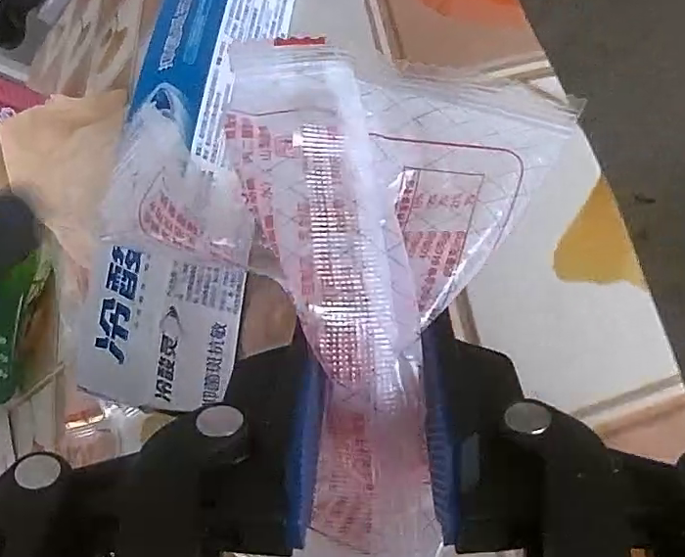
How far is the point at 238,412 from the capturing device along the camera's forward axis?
3.45 inches

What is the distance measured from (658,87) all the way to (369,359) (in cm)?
62.5

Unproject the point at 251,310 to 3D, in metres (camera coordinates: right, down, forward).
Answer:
(-0.031, 0.012, 0.206)

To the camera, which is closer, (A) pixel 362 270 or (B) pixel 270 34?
(A) pixel 362 270

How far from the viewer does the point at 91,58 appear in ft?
1.53

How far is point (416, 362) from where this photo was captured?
0.339 ft

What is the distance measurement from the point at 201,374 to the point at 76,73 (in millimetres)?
412

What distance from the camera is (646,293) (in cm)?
13.2

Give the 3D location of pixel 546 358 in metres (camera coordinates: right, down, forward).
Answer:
(0.047, 0.020, 0.134)

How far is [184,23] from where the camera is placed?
8.44 inches

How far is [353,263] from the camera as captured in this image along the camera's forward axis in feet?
0.34

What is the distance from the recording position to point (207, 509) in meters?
0.07

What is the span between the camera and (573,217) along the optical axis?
14.3 cm

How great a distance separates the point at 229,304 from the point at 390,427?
114 mm

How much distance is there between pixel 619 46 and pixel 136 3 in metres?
0.54

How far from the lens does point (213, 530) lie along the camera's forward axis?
0.07 m

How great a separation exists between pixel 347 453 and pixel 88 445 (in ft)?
0.76

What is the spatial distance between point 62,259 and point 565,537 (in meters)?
0.39

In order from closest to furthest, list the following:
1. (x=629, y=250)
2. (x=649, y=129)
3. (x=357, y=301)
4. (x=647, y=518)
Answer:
1. (x=647, y=518)
2. (x=357, y=301)
3. (x=629, y=250)
4. (x=649, y=129)

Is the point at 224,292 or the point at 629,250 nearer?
the point at 629,250

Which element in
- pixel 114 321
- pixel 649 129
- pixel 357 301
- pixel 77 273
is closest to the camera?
pixel 357 301

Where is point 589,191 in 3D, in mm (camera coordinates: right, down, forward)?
(63, -21, 144)

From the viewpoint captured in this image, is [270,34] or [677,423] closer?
[677,423]
